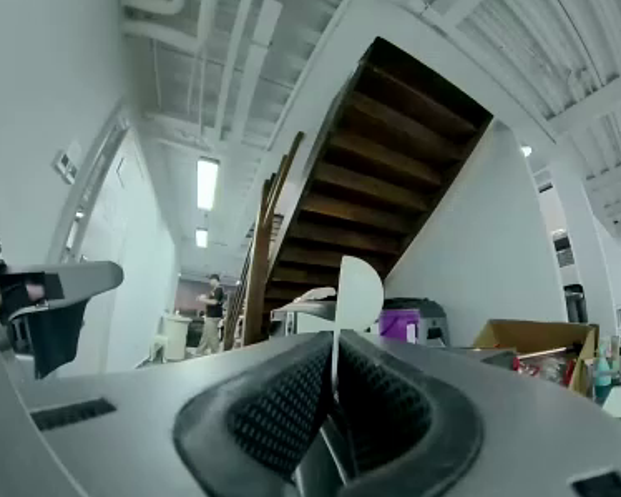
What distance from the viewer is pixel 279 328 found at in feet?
5.085

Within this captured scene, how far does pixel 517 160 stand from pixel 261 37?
78.95 inches

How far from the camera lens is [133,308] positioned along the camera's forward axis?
9.261 ft

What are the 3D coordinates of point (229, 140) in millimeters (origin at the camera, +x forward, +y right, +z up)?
(2003, -713, 910)

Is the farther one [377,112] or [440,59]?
[377,112]

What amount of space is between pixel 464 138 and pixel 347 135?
3.532ft

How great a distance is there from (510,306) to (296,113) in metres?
2.128

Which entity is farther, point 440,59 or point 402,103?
point 402,103

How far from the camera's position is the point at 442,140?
5.792 feet

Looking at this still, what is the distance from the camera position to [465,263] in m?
1.848

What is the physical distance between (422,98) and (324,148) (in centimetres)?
79.5

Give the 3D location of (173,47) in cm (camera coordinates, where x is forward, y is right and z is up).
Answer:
(133.0, -101.5, 136.0)

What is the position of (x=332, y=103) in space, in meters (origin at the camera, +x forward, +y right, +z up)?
(1.516, 0.138, 0.976)

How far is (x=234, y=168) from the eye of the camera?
286.9 centimetres

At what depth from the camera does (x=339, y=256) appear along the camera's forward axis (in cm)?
247.1

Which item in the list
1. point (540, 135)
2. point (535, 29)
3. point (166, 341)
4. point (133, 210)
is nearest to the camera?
point (535, 29)

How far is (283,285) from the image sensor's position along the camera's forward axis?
2.603m

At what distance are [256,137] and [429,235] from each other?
1.938 metres

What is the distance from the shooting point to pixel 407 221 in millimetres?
2318

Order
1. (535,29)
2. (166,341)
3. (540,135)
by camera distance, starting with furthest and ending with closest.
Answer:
(166,341), (540,135), (535,29)

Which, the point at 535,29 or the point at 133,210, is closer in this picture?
the point at 535,29

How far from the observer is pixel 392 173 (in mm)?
1922

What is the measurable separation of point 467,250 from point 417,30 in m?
1.660
